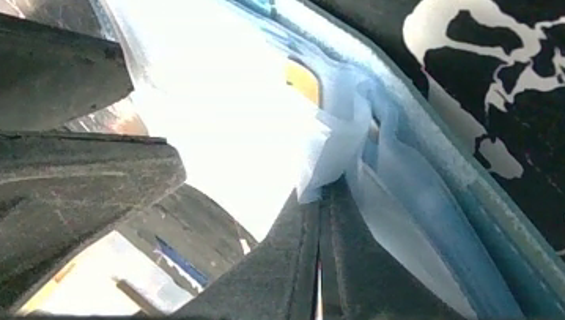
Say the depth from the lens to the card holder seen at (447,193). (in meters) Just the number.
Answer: 0.105
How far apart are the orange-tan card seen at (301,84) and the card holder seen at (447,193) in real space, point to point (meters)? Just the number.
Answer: 0.030
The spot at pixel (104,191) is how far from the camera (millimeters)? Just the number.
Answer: 141
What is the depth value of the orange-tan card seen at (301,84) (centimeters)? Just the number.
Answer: 11.6
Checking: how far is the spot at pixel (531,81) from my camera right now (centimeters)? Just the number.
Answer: 8.3
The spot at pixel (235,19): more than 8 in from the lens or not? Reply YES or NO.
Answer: NO.
